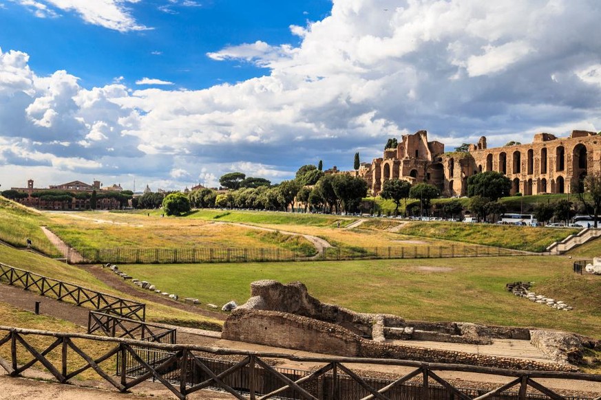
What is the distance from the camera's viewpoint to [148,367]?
28.5 feet

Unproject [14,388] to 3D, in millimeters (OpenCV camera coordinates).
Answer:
(-5557, 3667, 8922)

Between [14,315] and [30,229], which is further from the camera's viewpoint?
[30,229]

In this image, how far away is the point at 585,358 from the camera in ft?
53.0

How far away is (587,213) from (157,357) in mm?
72345

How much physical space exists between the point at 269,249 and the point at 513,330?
114 ft

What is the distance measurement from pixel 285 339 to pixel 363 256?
34793mm

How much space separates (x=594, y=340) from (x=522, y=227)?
153ft

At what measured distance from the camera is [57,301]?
18594 mm

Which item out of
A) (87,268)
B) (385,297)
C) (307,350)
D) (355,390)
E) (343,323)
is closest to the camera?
(355,390)

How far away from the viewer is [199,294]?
91.9ft

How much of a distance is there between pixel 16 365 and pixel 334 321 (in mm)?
13106

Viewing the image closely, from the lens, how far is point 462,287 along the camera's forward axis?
32.0 meters

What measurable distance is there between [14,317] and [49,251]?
87.0 feet

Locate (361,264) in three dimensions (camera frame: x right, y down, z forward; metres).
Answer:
(5.85, 6.22, 44.44)

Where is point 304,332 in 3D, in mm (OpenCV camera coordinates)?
(137, 4411, 15305)

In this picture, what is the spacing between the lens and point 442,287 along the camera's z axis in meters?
31.9

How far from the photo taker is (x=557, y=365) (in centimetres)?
1395

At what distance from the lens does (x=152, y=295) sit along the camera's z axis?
87.1ft

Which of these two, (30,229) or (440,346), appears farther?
(30,229)

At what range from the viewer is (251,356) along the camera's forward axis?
324 inches

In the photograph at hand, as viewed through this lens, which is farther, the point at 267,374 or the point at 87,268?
the point at 87,268

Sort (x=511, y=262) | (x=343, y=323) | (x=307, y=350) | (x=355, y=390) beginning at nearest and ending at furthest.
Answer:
(x=355, y=390), (x=307, y=350), (x=343, y=323), (x=511, y=262)
